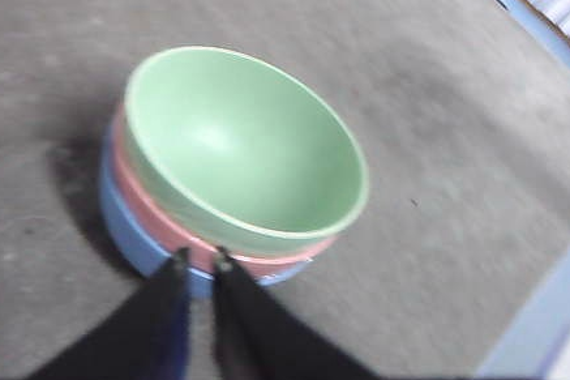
If the arm reached for the image centre instead of the red bowl at (154, 217), which way would it be off from the red bowl at (154, 217), left or right?
right
In a list sorted by decreasing x-coordinate, would an object exactly at the image centre come before or after the red bowl at (154, 217)?
before
